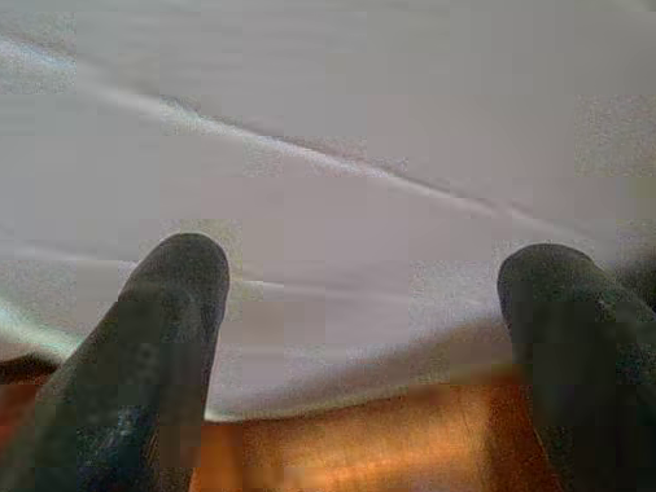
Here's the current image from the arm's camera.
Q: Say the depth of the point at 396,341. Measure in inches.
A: 19.1in
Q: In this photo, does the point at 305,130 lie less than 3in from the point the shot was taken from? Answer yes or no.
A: no
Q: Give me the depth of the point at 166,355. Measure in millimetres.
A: 66mm
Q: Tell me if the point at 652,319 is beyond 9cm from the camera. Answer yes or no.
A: no
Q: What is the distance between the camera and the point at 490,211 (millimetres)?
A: 282mm
